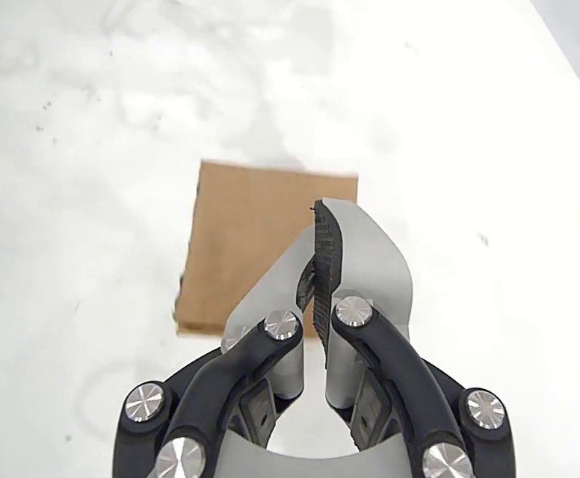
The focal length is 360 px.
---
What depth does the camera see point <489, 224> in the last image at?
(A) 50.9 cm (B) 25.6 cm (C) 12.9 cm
B
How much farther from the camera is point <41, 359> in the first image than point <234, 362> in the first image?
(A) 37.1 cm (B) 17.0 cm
B
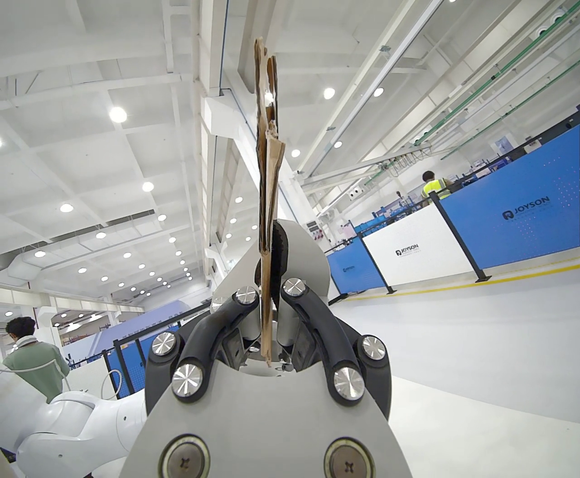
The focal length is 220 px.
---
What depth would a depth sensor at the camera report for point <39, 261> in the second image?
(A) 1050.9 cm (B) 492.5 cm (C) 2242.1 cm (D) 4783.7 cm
B
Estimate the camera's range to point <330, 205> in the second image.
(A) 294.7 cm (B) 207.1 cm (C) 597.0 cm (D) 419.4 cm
C
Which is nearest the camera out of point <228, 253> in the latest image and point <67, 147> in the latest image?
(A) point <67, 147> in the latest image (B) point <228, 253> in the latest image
A
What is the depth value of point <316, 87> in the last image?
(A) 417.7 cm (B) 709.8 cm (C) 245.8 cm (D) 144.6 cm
A
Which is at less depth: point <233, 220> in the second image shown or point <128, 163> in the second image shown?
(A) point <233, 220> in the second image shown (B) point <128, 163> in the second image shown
B
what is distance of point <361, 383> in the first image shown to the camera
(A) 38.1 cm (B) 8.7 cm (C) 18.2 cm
B
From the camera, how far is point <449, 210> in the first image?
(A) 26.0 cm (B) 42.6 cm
A
